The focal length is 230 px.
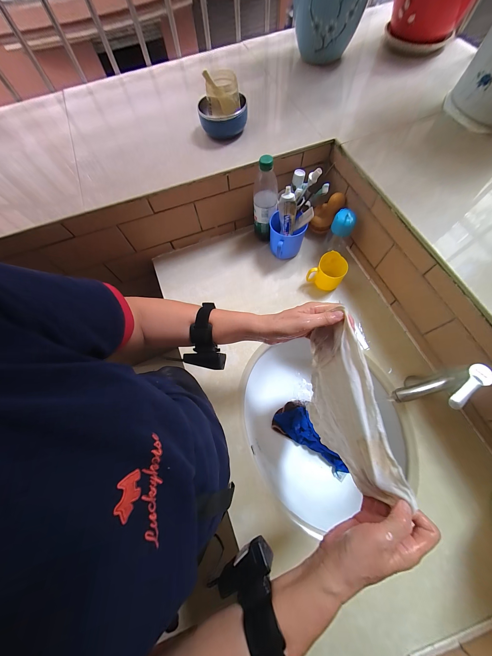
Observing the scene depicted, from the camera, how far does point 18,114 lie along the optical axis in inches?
25.11

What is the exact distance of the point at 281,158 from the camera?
0.547 m

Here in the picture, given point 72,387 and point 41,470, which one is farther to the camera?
point 72,387

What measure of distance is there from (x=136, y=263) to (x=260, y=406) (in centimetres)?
55.1

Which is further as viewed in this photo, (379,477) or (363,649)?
(363,649)

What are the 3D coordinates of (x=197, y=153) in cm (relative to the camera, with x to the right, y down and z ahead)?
(-12.0, -42.9, 55.5)

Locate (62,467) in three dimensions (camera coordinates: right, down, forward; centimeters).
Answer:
(-14.5, 11.0, 17.7)

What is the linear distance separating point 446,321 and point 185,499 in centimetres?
54.8

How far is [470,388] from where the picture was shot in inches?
14.05

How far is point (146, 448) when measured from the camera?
22.2cm

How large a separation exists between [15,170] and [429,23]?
127.8cm

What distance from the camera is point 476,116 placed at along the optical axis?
0.507 metres

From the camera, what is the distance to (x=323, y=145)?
0.549m

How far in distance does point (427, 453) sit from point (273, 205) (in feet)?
2.202

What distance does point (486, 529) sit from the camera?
41.9 cm

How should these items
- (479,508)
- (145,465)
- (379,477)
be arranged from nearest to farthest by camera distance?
1. (145,465)
2. (379,477)
3. (479,508)

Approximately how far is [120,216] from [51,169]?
1.643ft

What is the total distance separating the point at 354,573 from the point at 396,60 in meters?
1.108

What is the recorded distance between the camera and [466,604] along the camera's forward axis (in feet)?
1.249

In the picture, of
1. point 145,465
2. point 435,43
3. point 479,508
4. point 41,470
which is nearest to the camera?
point 41,470

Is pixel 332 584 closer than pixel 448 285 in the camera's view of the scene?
Yes

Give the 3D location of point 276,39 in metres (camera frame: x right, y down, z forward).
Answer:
(0.094, -0.891, 0.697)

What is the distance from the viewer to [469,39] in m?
0.631
